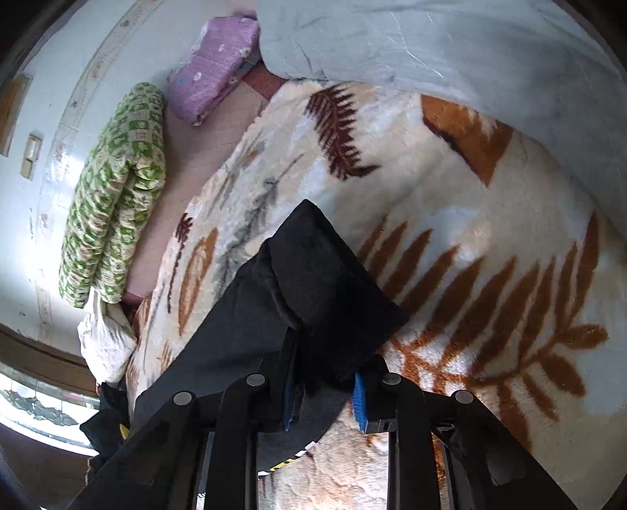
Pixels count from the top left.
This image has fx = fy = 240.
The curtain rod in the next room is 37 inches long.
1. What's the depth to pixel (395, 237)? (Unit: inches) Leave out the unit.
5.3
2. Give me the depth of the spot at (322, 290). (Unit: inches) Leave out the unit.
4.6
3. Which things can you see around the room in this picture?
Black cloth, leaf-print blanket, green patterned bundle, purple bundle, white bag, grey covering, wall, gripper jaws
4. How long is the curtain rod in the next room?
The curtain rod in the next room is 37 inches long.
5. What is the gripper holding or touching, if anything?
A piece of black fabric
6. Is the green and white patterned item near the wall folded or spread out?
Folded
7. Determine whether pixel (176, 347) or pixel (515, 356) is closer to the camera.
pixel (515, 356)
